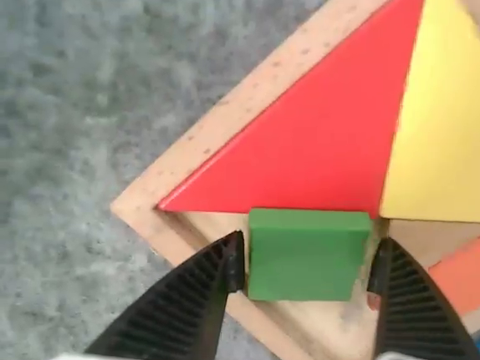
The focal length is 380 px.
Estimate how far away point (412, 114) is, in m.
0.107
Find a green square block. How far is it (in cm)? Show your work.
Location: (308, 254)
Endpoints: (249, 254), (365, 256)
Apparent size = √((365 - 249)² + (256 - 254)²) = 116 px
Physical size ≈ 3.6 cm
Depth = focal length × physical size / apparent size = 380 × 3.6 / 116 = 11.8 cm
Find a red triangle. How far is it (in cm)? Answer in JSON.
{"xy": [326, 127], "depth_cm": 10.8}
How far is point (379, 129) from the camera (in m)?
0.108
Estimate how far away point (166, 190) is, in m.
0.117
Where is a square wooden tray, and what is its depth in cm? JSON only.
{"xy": [252, 109], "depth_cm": 10.8}
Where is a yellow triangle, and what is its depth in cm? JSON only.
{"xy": [451, 135], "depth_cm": 10.9}
